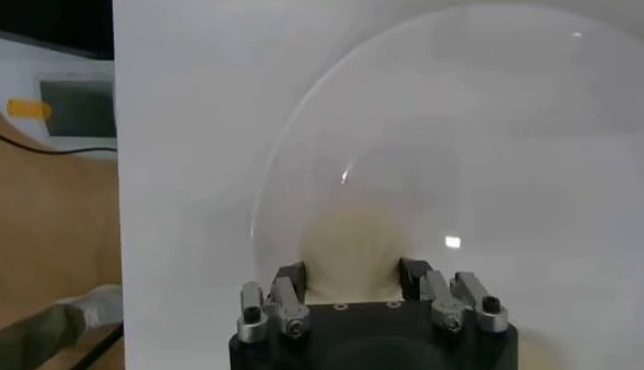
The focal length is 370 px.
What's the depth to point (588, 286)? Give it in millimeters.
246 mm.
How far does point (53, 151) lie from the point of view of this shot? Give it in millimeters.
784 mm.
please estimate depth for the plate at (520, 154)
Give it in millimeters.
243 mm.
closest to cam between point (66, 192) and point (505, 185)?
Point (505, 185).
